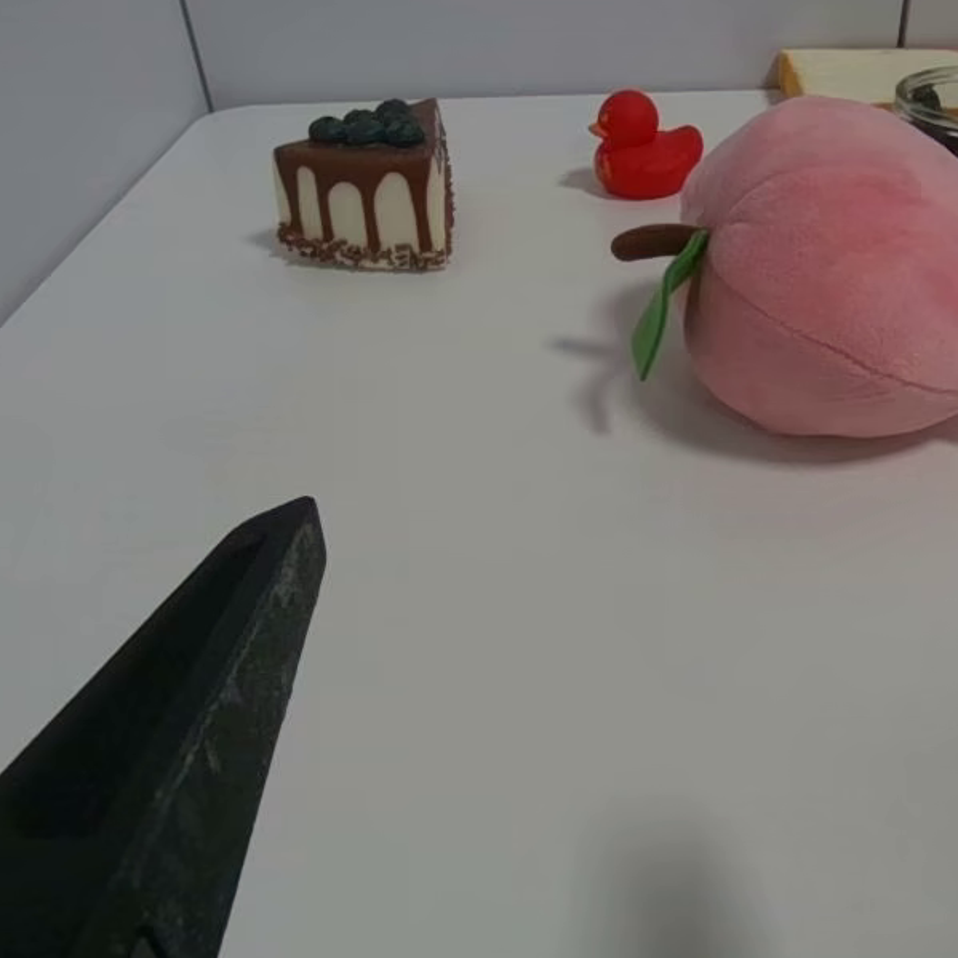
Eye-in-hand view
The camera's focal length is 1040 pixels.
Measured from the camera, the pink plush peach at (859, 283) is 28 cm away.
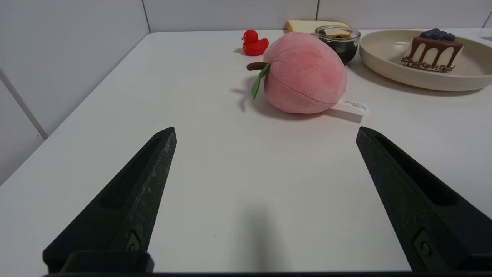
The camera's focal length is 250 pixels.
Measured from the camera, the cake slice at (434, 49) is 39 cm away.
